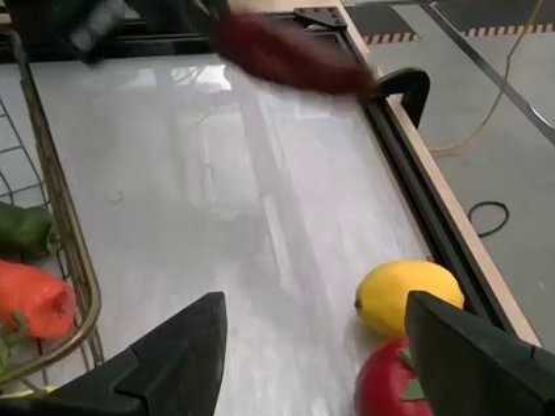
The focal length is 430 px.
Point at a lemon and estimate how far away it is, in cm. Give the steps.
Location: (401, 277)
Opposite edges: (359, 315), (448, 272)
Span in the image = sqrt((448 - 359)^2 + (315 - 272)^2) = 99 px
Actual span: about 6.1 cm
Depth = focal length * actual span / span in the image = 430 * 6.1 / 99 = 26.5 cm
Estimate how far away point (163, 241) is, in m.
0.338
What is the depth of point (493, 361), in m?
0.070
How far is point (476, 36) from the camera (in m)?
2.489
